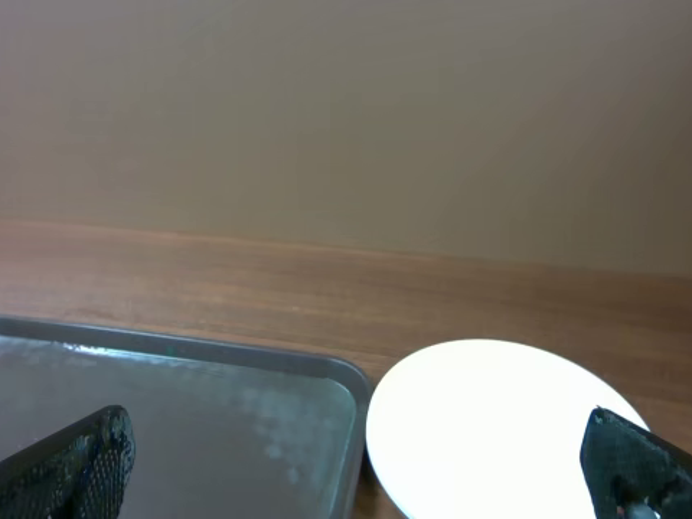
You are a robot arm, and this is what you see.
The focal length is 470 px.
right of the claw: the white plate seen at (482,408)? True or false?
true
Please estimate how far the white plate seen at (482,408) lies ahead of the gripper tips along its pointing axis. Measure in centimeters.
20.8 cm
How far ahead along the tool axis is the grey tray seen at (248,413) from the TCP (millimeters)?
201 mm
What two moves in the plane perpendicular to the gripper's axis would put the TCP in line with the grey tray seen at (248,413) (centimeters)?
left 8.4 cm and down 18.3 cm
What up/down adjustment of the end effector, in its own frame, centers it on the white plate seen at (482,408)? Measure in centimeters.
down 18.4 cm
